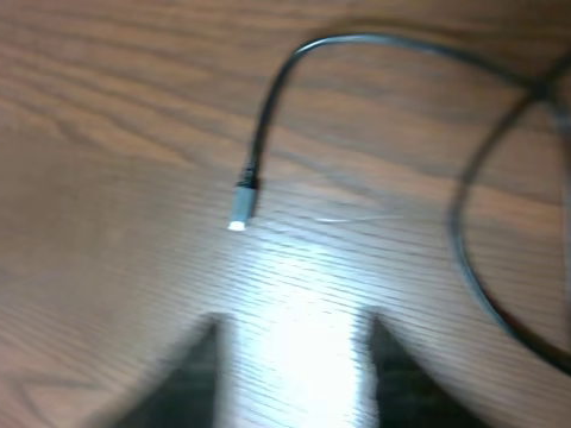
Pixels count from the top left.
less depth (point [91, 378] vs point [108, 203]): Point [108, 203]
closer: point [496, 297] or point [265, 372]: Point [496, 297]
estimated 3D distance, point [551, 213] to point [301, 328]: 0.14 metres
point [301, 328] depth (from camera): 0.22 metres
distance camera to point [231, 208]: 0.22 metres
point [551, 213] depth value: 0.17 metres
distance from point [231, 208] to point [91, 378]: 0.19 metres
